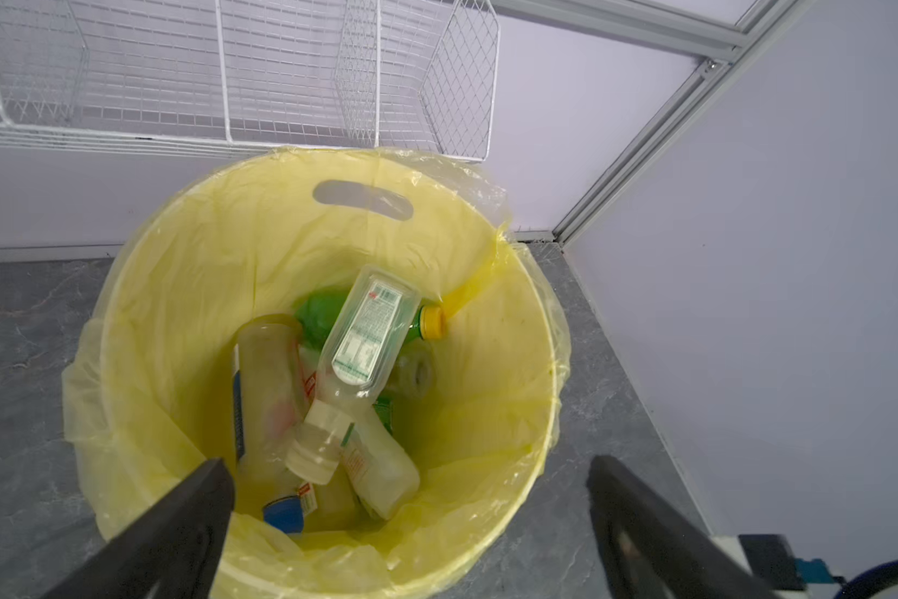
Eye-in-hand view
If the yellow liner at (x=190, y=291) were pushed sideways toward the image's middle, would it go left or right?
1: right
2: left
-> 1
If a sheet were pulled sideways across the picture so it covered the yellow liner at (x=190, y=291) before the green-white label at (x=370, y=336), which side would it come from, right or left?
1: right
2: left
-> 2
